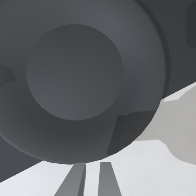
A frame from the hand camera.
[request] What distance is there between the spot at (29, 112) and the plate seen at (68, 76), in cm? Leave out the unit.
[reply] 5.2
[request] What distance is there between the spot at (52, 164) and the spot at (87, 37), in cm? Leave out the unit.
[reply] 13.7
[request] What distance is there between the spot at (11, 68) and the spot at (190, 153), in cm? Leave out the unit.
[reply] 20.9
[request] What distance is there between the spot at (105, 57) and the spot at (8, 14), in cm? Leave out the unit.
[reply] 9.6
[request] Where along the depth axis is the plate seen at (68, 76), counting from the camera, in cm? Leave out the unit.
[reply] 16.6
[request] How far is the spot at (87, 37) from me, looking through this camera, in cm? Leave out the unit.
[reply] 16.6
